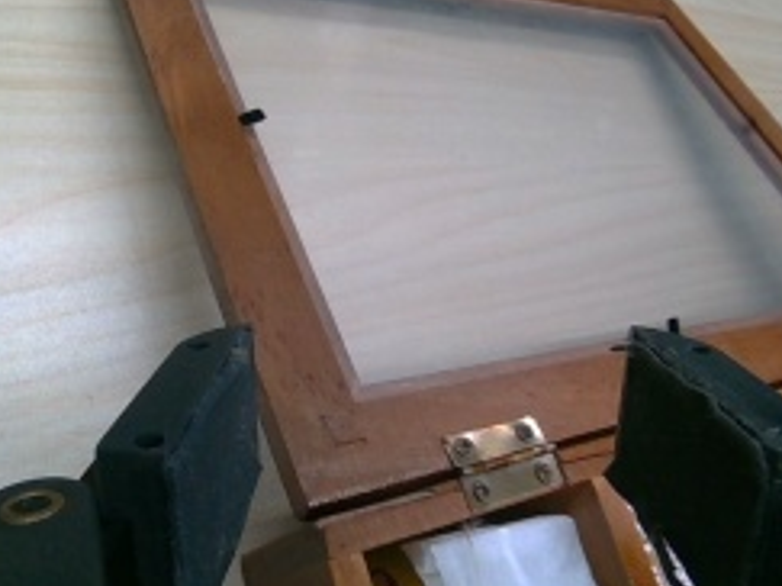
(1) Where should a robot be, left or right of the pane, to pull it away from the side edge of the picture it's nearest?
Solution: left
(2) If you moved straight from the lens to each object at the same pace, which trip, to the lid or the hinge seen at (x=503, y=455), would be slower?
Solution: the lid
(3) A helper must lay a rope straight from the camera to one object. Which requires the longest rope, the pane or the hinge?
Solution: the pane
